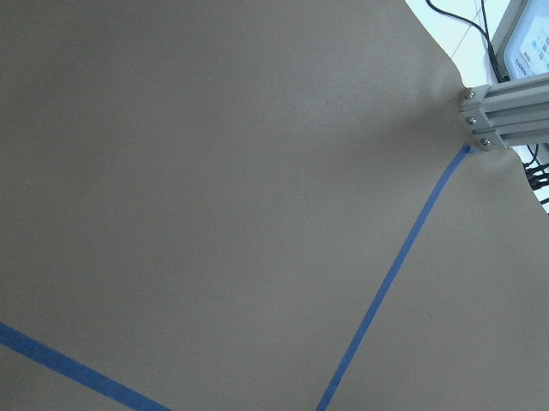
> Checking: how far is point (101, 251) from my camera right now in centimeters? Answer in a sentence.
Along the camera's viewing axis, point (101, 251) is 25.1 cm out.
> Measured from the camera, is point (117, 208) farther than point (459, 32)?
No
> distance point (397, 149) and point (97, 129)
I need it in centimeters. Tell me briefly.
Straight-line distance, point (397, 149) to point (97, 129): 25.7 cm.
> What's nearer the camera in this picture, point (97, 129) or point (296, 48)? Answer in a sentence.
Of point (97, 129) and point (296, 48), the one in front from the camera's view is point (97, 129).
